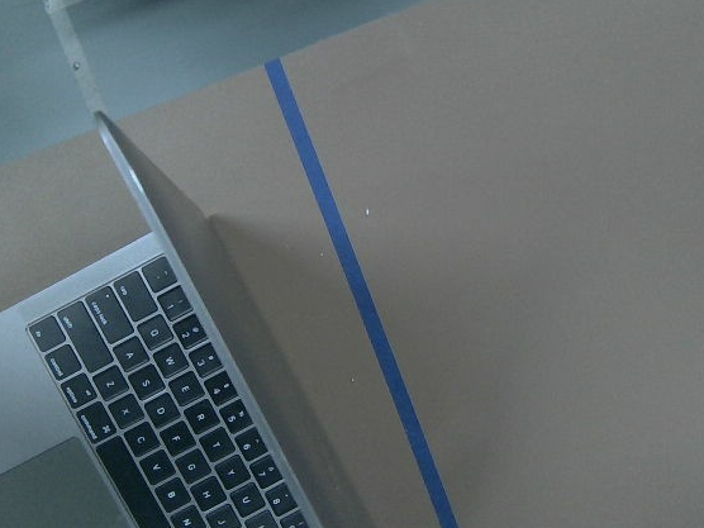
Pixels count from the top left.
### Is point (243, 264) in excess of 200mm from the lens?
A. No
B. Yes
B

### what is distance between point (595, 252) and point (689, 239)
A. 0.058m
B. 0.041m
A

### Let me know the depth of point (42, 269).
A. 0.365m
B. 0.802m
A

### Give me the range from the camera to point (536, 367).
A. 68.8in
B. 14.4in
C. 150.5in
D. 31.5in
B

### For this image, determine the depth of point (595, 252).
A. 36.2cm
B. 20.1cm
A

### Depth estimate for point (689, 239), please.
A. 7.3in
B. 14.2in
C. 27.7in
B

